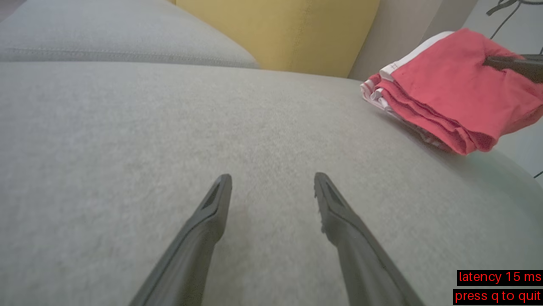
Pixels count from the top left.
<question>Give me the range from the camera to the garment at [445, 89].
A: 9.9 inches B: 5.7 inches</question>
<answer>A: 9.9 inches</answer>
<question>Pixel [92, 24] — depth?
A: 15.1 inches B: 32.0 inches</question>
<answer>A: 15.1 inches</answer>
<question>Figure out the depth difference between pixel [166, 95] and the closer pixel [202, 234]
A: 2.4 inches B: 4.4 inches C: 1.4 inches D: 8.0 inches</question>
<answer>B: 4.4 inches</answer>
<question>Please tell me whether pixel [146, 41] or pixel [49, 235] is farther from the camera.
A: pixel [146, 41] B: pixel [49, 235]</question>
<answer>A: pixel [146, 41]</answer>
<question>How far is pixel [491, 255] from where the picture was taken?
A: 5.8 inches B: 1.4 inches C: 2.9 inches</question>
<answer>A: 5.8 inches</answer>
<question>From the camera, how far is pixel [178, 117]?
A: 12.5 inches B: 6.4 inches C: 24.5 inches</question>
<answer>B: 6.4 inches</answer>
